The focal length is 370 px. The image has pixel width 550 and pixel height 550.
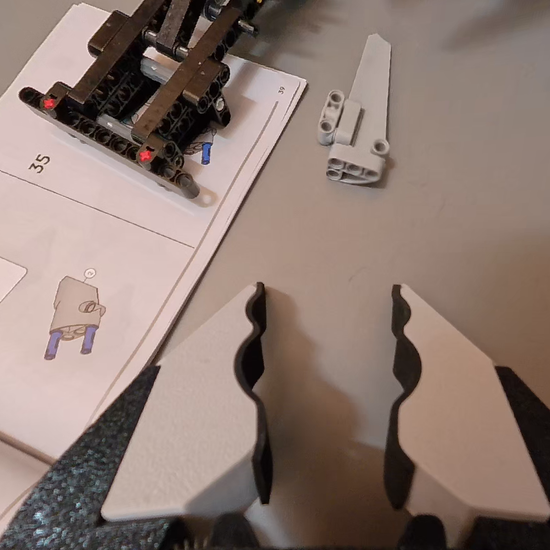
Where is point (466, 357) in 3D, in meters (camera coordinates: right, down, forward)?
(0.050, 0.021, 0.086)

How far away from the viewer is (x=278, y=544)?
11.9 centimetres

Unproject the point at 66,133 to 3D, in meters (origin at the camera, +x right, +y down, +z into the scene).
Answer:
(-0.092, -0.062, 0.200)

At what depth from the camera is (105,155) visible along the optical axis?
0.192 m

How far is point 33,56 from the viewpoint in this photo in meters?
0.221

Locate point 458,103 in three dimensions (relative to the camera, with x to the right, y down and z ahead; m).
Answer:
(0.091, -0.081, 0.180)

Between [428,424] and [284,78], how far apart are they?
177mm

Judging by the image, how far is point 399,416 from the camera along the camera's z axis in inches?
2.87

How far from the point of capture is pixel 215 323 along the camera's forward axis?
11.1 cm

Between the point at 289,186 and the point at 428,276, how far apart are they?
0.074 metres

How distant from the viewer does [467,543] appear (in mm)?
53

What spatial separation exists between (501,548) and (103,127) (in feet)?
0.628

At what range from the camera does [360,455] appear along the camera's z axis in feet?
0.414

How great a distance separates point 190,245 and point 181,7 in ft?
0.314

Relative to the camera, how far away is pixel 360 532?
0.381 ft

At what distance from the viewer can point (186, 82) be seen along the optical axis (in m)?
0.170
